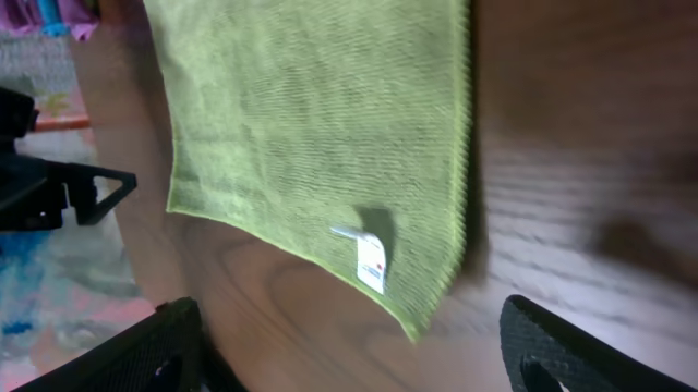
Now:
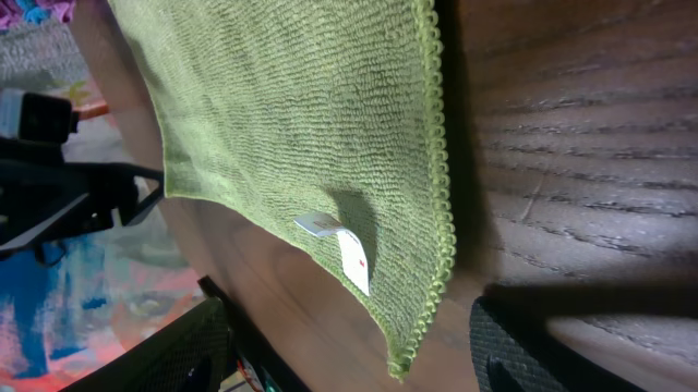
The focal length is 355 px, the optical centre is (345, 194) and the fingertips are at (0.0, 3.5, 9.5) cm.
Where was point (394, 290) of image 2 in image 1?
[407, 284]
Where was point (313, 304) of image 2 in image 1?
[306, 319]
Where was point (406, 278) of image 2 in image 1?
[419, 274]
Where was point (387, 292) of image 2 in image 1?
[401, 287]
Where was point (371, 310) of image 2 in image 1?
[384, 304]
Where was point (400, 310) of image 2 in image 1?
[414, 298]
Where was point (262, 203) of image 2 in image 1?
[287, 219]
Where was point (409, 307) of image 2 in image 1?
[422, 294]
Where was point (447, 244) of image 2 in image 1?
[459, 245]
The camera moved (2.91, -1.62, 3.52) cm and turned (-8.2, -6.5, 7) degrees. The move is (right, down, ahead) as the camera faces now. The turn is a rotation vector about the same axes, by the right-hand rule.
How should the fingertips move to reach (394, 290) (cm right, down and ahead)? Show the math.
In image 1: (407, 284)
Lens distortion: small
Corrected for the turn = (407, 284) rotated by (8.2, 6.5, -7) degrees = (455, 223)
Shift in y = 223 − 290 = -67 px
Pixels from centre = 223 − 194 = 29 px
Depth = (focal length × move down − pixels from centre × move ahead) / shift = (355 × (-1.62) − 29 × 3.52) / (-67) = (-575.1 − 102.08) / (-67) = -677.18 / (-67) = 10.1 cm
Right of the camera = (x − centre x) × depth / focal length = (394 − 345) × 10.1 / 355 = 1.4 cm
Down from the camera = (y − centre y) × depth / focal length = (290 − 194) × 10.1 / 355 = 2.7 cm
From the fingertips = (right, down, depth) − fingertips = (1.4, 2.7, 10.1) − (0.0, 3.5, 9.5) = (1.4, -0.8, 0.6) cm
Between the fingers? maybe
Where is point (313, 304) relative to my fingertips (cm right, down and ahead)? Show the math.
In image 1: (306, 319)
Lens distortion: small
Corrected for the turn = (306, 319) rotated by (8.2, 6.5, -7) degrees = (359, 265)
Shift in x = 359 − 313 = 46 px
Pixels from centre = 359 − 345 = 14 px
Depth = (focal length × move right − pixels from centre × move ahead) / shift = (355 × 2.91 − 14 × 3.52) / 46 = (1033.05 − 49.28) / 46 = 983.77 / 46 = 21.4 cm
Right of the camera = (x − centre x) × depth / focal length = (313 − 345) × 21.4 / 355 = -1.9 cm
Down from the camera = (y − centre y) × depth / focal length = (304 − 194) × 21.4 / 355 = 6.6 cm
From the fingertips = (right, down, depth) − fingertips = (-1.9, 6.6, 21.4) − (0.0, 3.5, 9.5) = (-1.9, 3.1, 11.9) cm
Between the fingers? no
